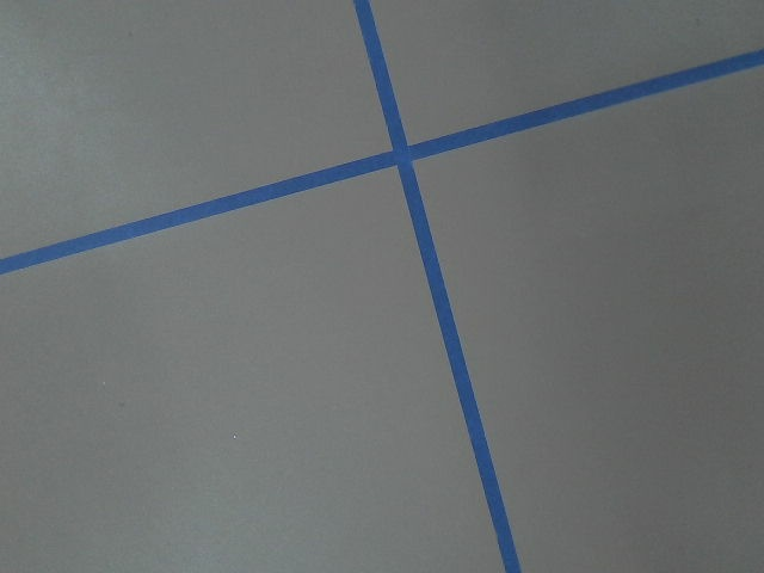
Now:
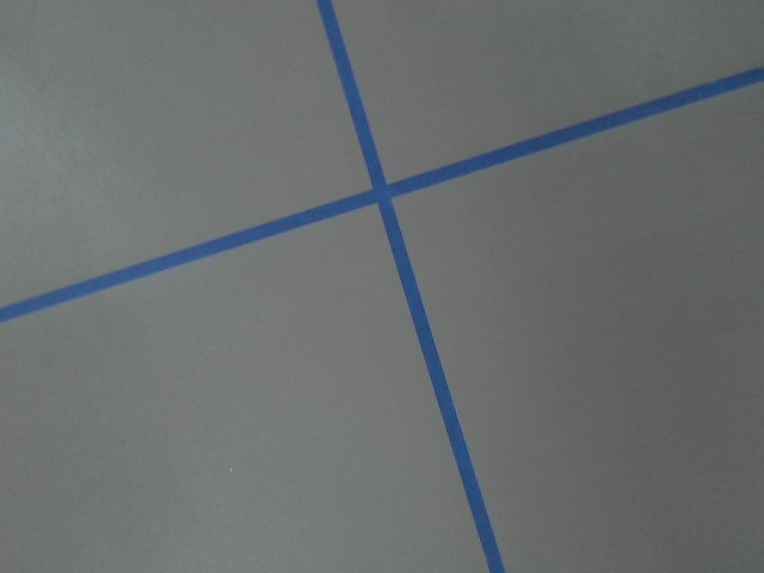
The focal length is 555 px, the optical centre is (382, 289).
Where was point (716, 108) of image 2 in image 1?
[759, 78]
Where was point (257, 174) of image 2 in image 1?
[270, 130]
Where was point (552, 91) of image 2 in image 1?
[587, 53]
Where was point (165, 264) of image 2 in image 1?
[170, 222]
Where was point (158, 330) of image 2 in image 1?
[161, 291]
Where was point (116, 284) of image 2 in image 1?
[118, 242]
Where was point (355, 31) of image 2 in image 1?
out of view
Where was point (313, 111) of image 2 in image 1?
[332, 65]
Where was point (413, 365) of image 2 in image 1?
[428, 338]
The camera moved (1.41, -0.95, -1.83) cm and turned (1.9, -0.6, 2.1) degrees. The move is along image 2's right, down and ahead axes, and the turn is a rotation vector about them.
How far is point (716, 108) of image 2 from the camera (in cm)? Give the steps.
In image 1: (759, 78)
Lens distortion: small
With the camera's turn undone = (759, 78) rotated by (-1.9, 0.6, -2.1) degrees = (755, 84)
Parallax in x = 755 - 716 = 39 px
Pixels from centre = 755 - 382 = 373 px
Depth = (focal length · move right - pixels from centre · move ahead) / parallax = (555 · 1.41 - 373 · (-1.83)) / 39 = (782.55 - (-682.59)) / 39 = 1465.14 / 39 = 37.6 cm
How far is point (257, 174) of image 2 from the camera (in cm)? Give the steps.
In image 1: (270, 130)
Lens distortion: small
With the camera's turn undone = (270, 130) rotated by (-1.9, 0.6, -2.1) degrees = (272, 154)
Parallax in y = 154 - 174 = -20 px
Pixels from centre = 154 - 289 = -135 px
Depth = (focal length · move down - pixels from centre · move ahead) / parallax = (555 · (-0.95) - (-135) · (-1.83)) / (-20) = (-527.25 - 247.05) / (-20) = -774.3 / (-20) = 38.7 cm
